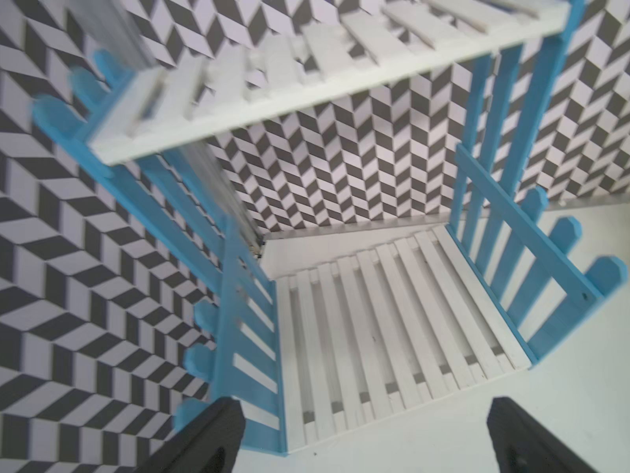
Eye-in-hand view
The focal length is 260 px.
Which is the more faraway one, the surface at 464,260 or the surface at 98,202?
surface at 464,260
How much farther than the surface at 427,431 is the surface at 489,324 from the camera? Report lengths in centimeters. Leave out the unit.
4.1
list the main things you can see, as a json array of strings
["slatted two-level rack", "patterned wall covering", "white surface", "dark gripper fingers"]
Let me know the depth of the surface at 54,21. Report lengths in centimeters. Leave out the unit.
27.4
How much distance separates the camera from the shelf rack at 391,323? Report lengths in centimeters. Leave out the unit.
33.9
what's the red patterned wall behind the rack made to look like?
it's not red, it's a black, grey and white geometric pattern
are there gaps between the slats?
yes, there are
